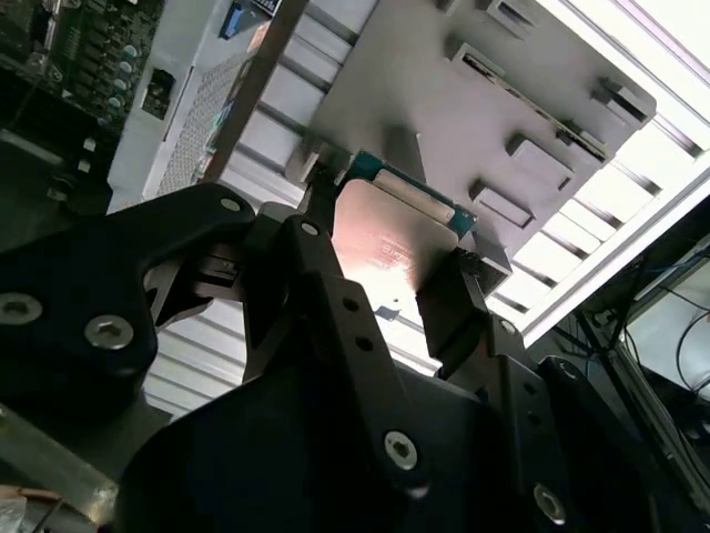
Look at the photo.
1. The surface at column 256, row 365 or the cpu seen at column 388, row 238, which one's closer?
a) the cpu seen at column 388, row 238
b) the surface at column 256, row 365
b
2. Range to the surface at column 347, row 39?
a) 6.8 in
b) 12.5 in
b
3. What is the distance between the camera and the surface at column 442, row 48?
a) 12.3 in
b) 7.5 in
a
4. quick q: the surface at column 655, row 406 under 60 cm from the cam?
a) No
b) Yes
a
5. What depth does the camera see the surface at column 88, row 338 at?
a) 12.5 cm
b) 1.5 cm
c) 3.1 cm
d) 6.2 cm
d
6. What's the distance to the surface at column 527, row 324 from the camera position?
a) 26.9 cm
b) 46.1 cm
b
